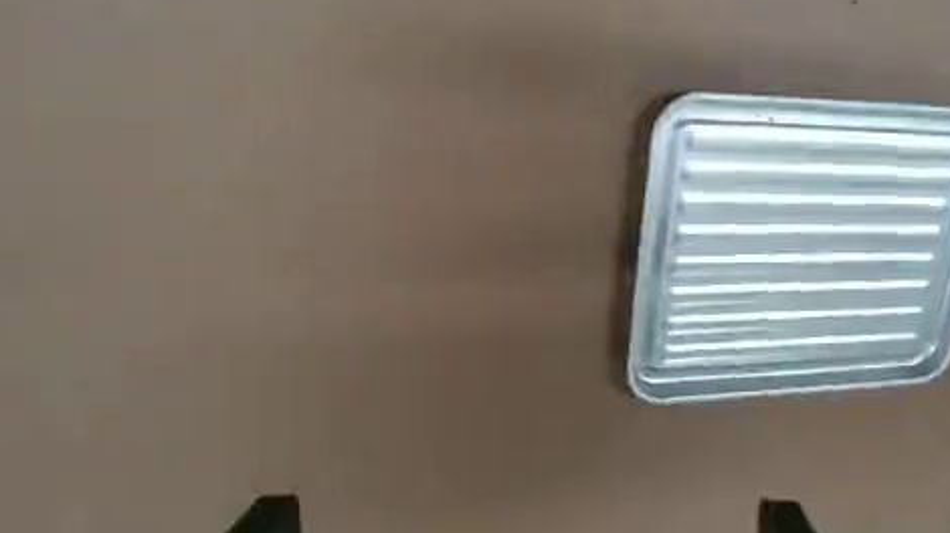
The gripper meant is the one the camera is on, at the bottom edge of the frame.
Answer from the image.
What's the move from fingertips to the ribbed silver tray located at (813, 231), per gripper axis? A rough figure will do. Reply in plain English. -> The ribbed silver tray is 16 centimetres to the right, 2 centimetres up and 37 centimetres forward.
